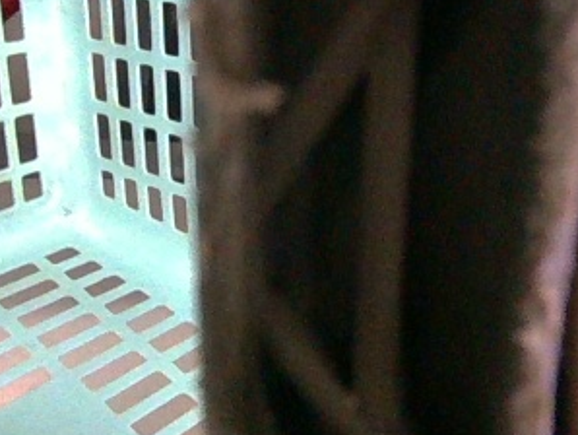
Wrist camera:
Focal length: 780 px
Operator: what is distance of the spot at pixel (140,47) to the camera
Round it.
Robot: 32 centimeters
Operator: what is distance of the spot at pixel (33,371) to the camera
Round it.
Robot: 30 centimeters
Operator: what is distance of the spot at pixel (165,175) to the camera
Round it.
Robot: 34 centimeters
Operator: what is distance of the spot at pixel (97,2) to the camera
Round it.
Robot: 32 centimeters
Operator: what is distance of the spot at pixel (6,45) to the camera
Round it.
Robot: 32 centimeters
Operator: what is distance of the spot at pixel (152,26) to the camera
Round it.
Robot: 31 centimeters
